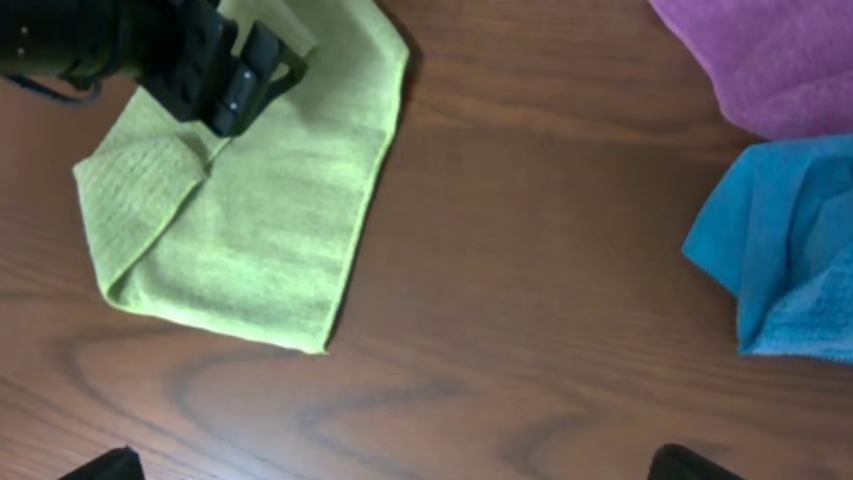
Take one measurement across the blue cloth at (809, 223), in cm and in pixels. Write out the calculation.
Physical size ≈ 12.0 cm
Opposite edges: (809, 139), (809, 355)
Size in the image = 355 − 139 = 216 px
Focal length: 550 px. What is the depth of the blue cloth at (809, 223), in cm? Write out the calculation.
Distance from the camera = focal length × physical size ÷ size in the image = 550 × 12.0 ÷ 216 = 30.6 cm
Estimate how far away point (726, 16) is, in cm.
35.4
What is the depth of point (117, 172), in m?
0.406
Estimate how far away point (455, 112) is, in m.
0.396
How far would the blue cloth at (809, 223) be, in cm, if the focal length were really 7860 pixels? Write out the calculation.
Distance from the camera = focal length × physical size ÷ size in the image = 7860 × 12.0 ÷ 216 = 436.7 cm
